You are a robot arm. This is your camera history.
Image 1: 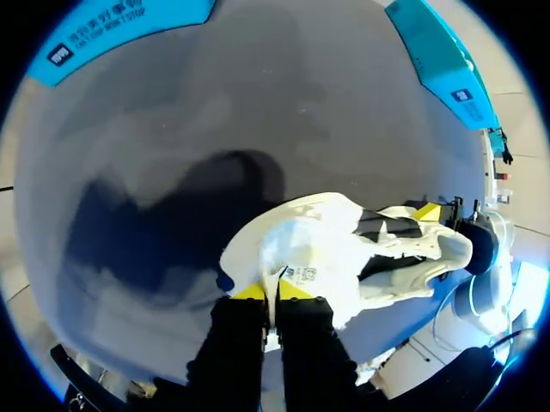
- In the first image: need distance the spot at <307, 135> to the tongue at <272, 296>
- 16.0 centimetres.
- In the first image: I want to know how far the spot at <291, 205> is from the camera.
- 17.2 centimetres.
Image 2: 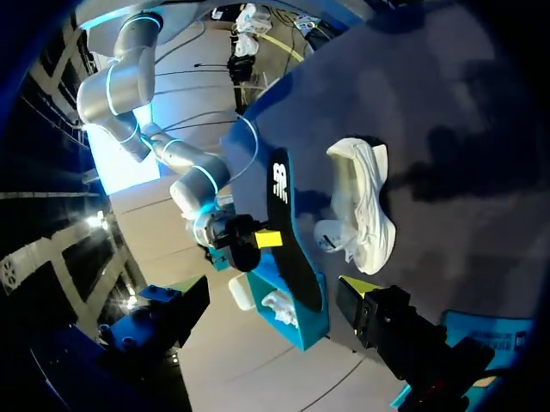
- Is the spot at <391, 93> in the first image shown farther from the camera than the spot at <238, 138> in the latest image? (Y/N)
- N.
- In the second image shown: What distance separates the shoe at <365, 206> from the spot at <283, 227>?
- 14.0 centimetres.
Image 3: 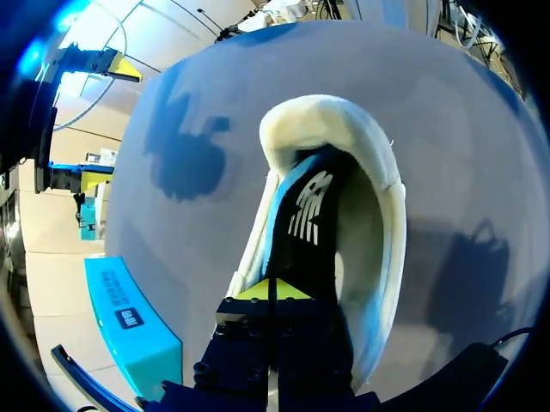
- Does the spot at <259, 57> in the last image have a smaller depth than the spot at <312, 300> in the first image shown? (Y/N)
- N.
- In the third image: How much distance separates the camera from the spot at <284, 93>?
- 19.0 centimetres.
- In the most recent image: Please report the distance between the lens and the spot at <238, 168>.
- 21.0 centimetres.
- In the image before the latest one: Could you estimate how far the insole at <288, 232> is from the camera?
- 24.0 centimetres.
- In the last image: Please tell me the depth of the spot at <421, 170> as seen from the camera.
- 12.2 centimetres.
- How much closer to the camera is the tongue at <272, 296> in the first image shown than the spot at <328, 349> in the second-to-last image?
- 145.9 centimetres.
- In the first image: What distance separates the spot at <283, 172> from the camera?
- 18.2 centimetres.
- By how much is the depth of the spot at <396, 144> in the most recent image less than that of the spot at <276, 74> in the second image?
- 133.5 centimetres.
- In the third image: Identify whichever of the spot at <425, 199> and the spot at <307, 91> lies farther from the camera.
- The spot at <307, 91>.
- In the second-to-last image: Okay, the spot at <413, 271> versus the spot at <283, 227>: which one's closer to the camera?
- The spot at <283, 227>.
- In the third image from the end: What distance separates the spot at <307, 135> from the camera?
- 18.1 centimetres.
